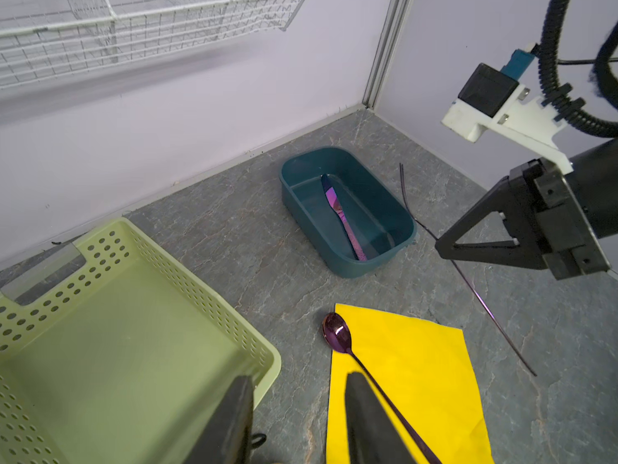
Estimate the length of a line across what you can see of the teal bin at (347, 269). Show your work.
Physical span ≈ 17.2 cm
Edges: (304, 234), (379, 180)
Span in pixels = √((379 − 304)² + (234 − 180)²) = 92 px
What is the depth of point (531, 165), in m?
0.210
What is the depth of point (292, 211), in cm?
51.1
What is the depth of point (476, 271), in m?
0.496
